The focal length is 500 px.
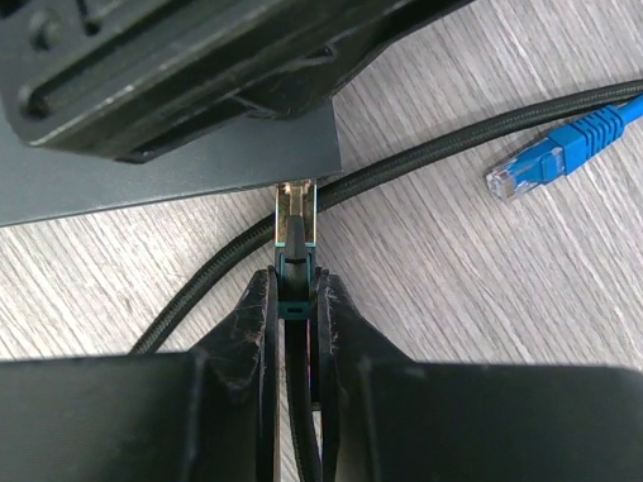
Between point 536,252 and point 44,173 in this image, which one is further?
point 536,252

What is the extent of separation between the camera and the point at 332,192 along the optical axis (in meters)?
0.156

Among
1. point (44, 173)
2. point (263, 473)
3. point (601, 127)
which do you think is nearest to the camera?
point (263, 473)

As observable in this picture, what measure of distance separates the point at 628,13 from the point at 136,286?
0.608 ft

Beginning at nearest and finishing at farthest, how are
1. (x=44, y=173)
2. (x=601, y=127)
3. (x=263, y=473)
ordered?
(x=263, y=473) < (x=44, y=173) < (x=601, y=127)

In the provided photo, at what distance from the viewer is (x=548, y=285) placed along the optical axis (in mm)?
170

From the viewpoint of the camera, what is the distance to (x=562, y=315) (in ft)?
0.562

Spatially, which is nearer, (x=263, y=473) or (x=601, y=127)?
(x=263, y=473)

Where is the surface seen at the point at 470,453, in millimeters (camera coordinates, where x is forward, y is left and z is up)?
(31, -9, -13)

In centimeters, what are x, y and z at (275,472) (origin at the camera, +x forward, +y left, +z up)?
(10.7, 1.0, -4.9)

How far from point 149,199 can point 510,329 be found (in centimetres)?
12.3

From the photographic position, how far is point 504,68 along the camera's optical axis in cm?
16.1

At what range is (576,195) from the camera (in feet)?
0.551

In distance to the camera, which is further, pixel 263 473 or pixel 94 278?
pixel 94 278

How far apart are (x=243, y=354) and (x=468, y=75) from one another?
123mm

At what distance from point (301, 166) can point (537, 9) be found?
0.323 ft

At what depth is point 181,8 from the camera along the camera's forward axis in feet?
0.151

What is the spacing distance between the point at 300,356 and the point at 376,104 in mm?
82

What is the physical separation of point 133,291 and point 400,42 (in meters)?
0.116

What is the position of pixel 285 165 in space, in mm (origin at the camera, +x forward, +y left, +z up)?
(133, 10, 21)

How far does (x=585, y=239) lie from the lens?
0.170 m

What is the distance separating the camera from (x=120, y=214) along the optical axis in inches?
6.00

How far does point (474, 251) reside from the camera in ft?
0.544
